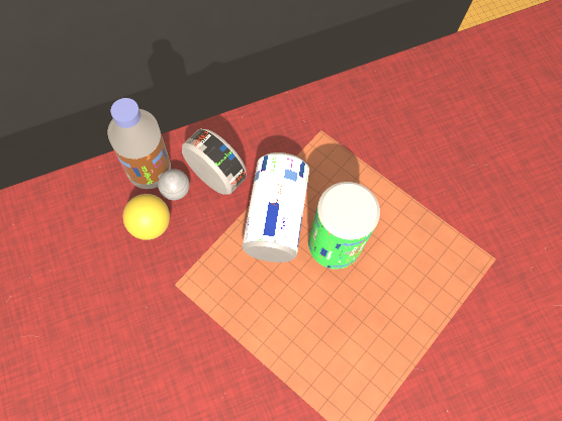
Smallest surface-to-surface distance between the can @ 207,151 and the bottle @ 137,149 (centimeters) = 2.0
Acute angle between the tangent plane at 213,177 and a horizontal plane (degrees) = 89
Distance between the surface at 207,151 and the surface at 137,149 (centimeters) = 8.0
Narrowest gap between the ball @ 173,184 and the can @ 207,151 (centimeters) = 1.3
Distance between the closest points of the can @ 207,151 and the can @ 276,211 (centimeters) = 1.0
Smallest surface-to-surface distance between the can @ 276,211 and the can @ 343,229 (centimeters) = 1.2
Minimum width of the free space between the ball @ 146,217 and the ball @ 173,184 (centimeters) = 0.9
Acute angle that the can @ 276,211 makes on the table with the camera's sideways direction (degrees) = 82
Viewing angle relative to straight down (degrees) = 22
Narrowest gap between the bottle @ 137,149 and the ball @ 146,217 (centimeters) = 2.2
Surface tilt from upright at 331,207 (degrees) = 90
